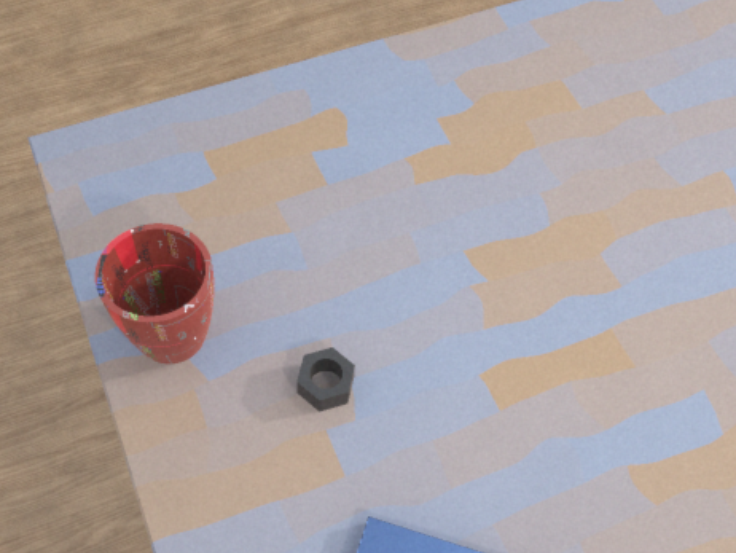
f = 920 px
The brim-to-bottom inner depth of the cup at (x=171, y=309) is 8.6 cm.
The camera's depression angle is 57°.
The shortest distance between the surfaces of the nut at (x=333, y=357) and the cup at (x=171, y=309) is 7.3 cm.
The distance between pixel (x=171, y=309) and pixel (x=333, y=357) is 13.7 cm.
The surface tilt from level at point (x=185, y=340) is 81°.
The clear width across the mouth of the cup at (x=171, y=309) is 7.1 cm.
